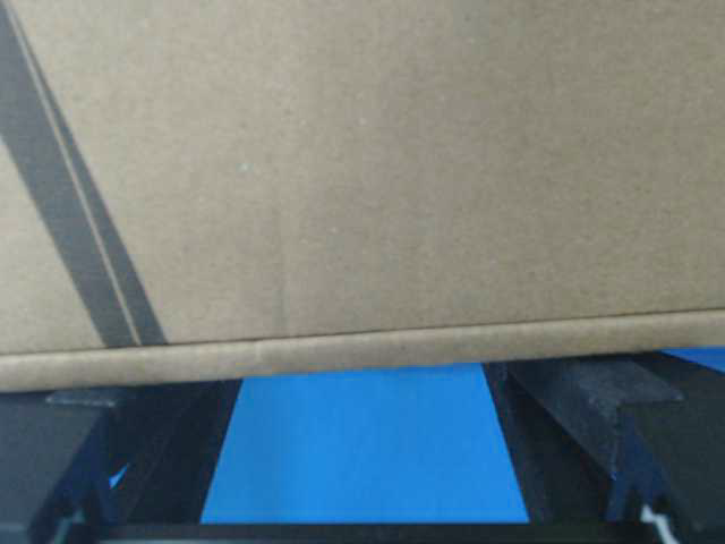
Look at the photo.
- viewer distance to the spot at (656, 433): 84 mm
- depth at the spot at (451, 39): 77 mm
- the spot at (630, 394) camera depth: 93 mm
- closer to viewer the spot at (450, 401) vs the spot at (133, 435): The spot at (133, 435)
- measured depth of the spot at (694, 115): 83 mm
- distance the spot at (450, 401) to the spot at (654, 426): 200 mm
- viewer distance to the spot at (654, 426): 85 mm
